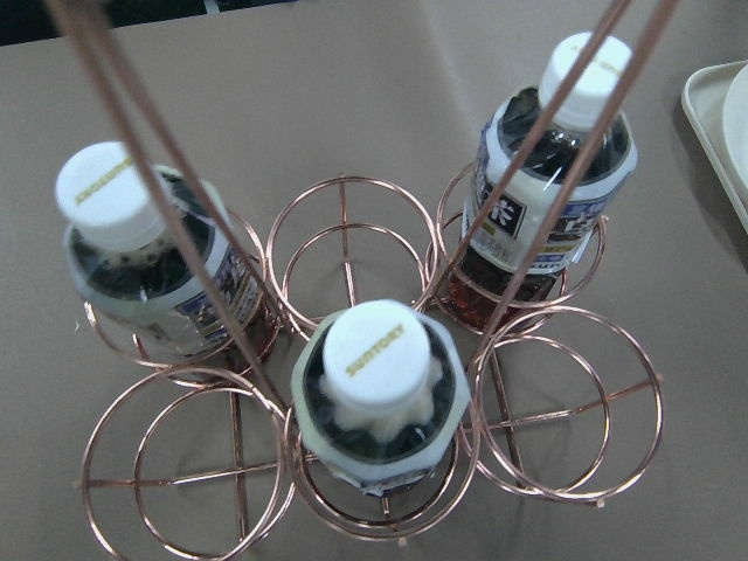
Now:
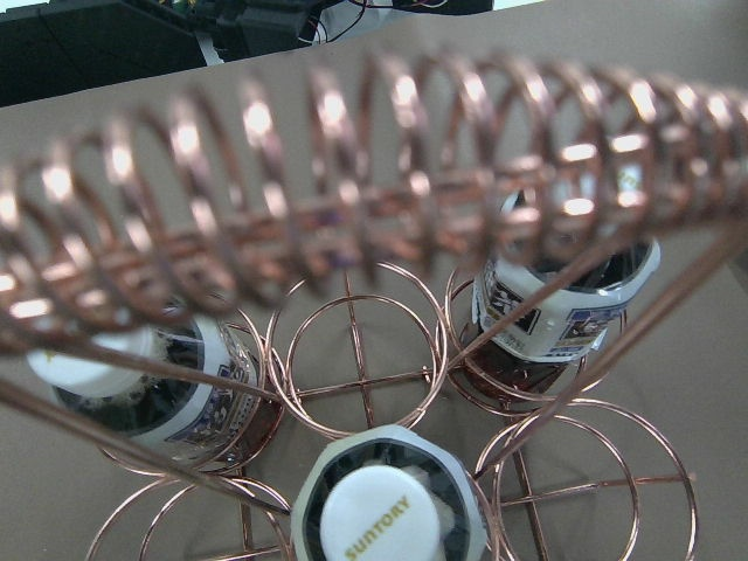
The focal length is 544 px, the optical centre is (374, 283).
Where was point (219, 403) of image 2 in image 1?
[225, 283]
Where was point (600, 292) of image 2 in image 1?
[580, 185]
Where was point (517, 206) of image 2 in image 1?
[507, 112]
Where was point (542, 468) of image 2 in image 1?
[522, 396]
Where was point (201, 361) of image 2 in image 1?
[211, 235]
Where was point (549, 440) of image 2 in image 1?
[529, 371]
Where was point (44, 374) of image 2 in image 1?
[71, 210]
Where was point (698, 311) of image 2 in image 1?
[673, 258]
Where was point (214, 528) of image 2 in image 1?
[207, 445]
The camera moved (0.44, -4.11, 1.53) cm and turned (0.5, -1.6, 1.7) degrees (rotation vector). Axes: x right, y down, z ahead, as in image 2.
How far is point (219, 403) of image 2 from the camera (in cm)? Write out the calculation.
In image 1: (225, 283)
Lens distortion: small
Corrected for the turn = (225, 283) rotated by (-0.5, 1.6, -1.7) degrees = (241, 292)
Disparity in y = 292 - 403 = -111 px
Pixels from centre = 292 - 283 = 9 px
Depth = (focal length * move down - pixels from centre * move ahead) / disparity = (544 * (-4.11) - 9 * 1.53) / (-111) = (-2235.84 - 13.77) / (-111) = -2249.61 / (-111) = 20.3 cm
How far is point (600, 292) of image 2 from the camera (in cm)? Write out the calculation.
In image 1: (580, 185)
Lens distortion: small
Corrected for the turn = (580, 185) rotated by (-0.5, 1.6, -1.7) degrees = (594, 182)
Disparity in y = 182 - 292 = -110 px
Pixels from centre = 182 - 283 = -101 px
Depth = (focal length * move down - pixels from centre * move ahead) / disparity = (544 * (-4.11) - (-101) * 1.53) / (-110) = (-2235.84 - (-154.53)) / (-110) = -2081.31 / (-110) = 18.9 cm
